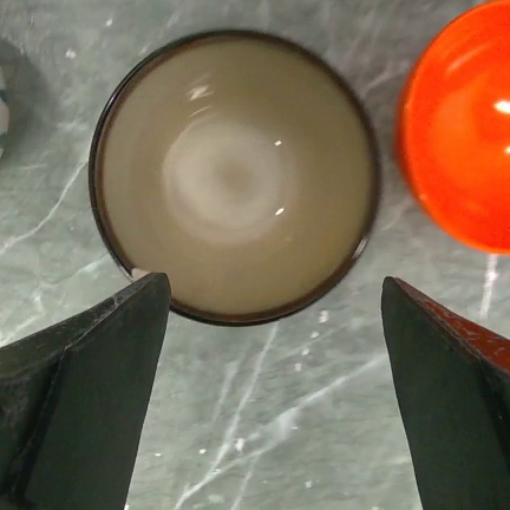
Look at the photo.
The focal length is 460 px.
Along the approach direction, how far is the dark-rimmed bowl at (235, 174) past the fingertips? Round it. about 0.09 m
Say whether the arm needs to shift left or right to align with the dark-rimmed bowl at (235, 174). left
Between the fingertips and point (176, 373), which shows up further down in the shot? point (176, 373)
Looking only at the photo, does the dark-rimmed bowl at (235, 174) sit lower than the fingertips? no
